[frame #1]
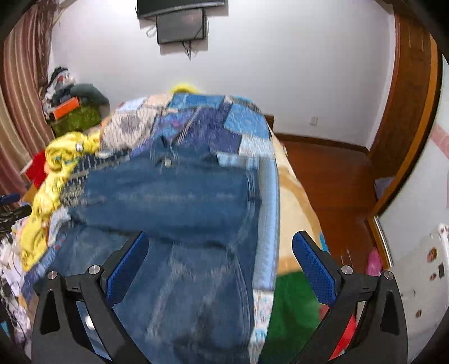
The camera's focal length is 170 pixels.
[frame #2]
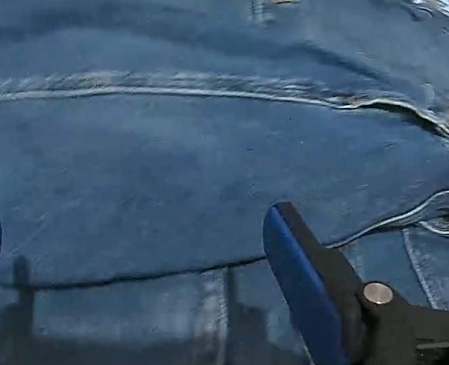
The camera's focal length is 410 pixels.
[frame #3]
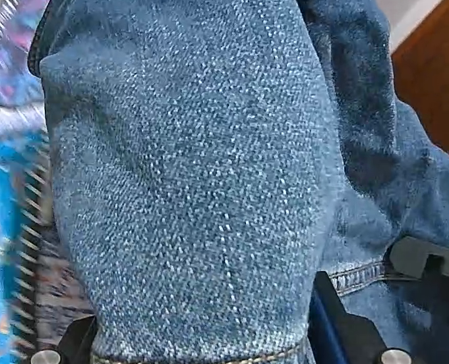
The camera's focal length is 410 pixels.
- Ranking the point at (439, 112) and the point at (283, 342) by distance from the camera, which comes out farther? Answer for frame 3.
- The point at (439, 112).
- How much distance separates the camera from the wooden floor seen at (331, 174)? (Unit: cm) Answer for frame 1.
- Approximately 127.9 cm.
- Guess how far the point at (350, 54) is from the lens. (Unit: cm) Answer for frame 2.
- Approximately 27.0 cm.
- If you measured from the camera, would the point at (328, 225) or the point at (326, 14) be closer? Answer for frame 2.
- The point at (328, 225).
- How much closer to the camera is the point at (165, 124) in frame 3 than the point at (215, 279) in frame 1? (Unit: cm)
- 14.5 cm.
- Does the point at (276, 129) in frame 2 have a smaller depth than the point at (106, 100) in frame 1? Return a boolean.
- True
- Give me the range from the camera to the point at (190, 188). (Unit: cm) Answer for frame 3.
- Approximately 8.7 cm.
